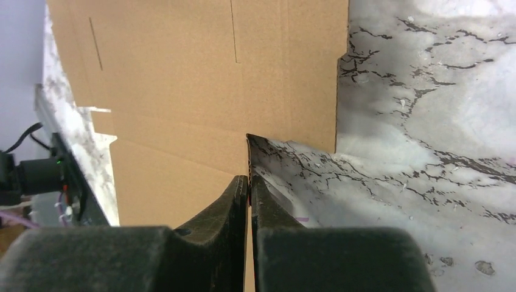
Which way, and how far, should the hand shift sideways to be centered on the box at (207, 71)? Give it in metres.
0.03 metres to the left.
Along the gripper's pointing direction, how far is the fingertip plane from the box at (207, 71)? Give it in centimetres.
7 centimetres.
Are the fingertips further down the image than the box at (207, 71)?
Yes.
